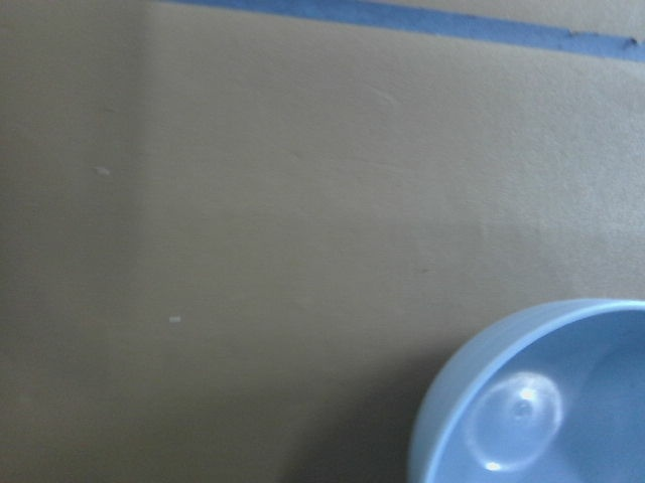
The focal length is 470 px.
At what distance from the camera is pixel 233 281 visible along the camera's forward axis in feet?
0.615

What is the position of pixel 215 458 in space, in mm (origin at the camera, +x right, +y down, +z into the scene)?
(-45, 89, 194)

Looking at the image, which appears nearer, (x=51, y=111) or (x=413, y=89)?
(x=51, y=111)

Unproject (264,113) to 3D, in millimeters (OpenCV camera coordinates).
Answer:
(-23, -51, 183)

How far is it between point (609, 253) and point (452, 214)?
79mm

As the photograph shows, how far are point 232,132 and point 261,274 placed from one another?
0.187 ft

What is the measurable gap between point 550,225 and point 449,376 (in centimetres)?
8.4

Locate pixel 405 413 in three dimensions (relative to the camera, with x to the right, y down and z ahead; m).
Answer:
(0.036, 0.074, 0.205)

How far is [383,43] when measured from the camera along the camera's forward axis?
0.187 m

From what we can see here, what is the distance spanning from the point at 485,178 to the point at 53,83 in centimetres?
17.2

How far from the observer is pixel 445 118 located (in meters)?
0.194

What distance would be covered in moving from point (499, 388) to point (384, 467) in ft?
0.200

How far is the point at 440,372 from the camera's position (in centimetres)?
19.2

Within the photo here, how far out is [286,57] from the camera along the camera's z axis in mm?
182

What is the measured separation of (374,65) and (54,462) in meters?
0.202

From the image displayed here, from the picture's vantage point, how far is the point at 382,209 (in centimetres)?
19.4

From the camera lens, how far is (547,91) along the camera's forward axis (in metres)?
0.200

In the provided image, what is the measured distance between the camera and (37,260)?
17.5cm

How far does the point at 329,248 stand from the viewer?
192mm
